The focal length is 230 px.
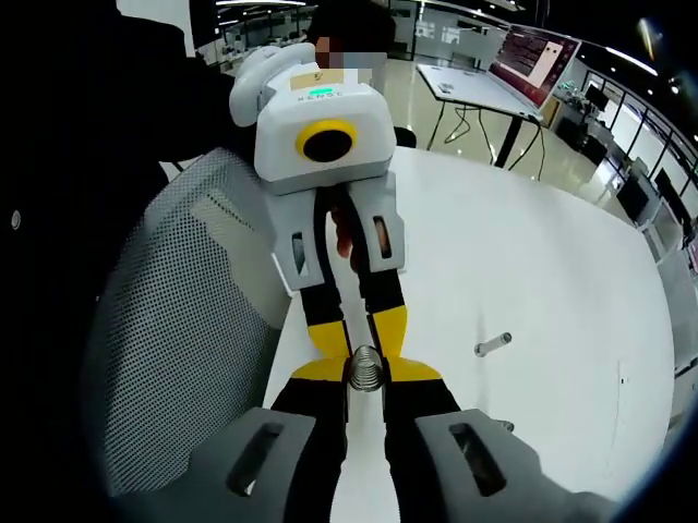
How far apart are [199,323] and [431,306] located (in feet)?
0.819

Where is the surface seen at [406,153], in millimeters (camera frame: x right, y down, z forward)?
(99, -217, 438)

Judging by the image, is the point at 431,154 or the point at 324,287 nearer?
the point at 324,287

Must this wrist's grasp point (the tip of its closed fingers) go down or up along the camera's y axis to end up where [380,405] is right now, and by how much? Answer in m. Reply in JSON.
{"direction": "down", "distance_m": 0.086}

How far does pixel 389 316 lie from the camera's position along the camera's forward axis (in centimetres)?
14.0

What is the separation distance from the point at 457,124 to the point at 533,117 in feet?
6.789

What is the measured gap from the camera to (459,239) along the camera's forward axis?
314 millimetres

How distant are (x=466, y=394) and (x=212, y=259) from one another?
29.6 centimetres

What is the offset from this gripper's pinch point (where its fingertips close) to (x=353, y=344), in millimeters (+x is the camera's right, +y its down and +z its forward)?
(-9, 30, 107)

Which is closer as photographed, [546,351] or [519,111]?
[546,351]

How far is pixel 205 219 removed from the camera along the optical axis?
18.4cm

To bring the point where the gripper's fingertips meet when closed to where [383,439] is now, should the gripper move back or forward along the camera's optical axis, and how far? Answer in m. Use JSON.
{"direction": "forward", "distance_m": 0.049}

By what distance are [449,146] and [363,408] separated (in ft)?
6.699

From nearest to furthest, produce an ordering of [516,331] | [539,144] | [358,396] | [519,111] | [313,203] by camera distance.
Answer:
[313,203], [358,396], [516,331], [519,111], [539,144]

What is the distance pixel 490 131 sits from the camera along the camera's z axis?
196.5 centimetres

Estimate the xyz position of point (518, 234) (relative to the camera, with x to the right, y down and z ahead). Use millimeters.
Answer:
(270, -39, 322)

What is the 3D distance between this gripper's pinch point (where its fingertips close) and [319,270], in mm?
62

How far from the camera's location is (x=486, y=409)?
0.603 feet

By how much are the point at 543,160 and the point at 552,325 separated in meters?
2.729

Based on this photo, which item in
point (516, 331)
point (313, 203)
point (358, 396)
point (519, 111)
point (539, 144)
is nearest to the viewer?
point (313, 203)

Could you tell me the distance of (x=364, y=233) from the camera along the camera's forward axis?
0.448ft

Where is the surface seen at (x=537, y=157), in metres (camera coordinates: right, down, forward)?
(2.023, -1.139, 1.851)

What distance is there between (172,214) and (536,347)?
1.402 ft

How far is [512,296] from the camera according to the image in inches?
10.26

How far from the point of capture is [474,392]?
197 millimetres

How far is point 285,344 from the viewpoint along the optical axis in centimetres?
23.1

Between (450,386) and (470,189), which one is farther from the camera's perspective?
(470,189)
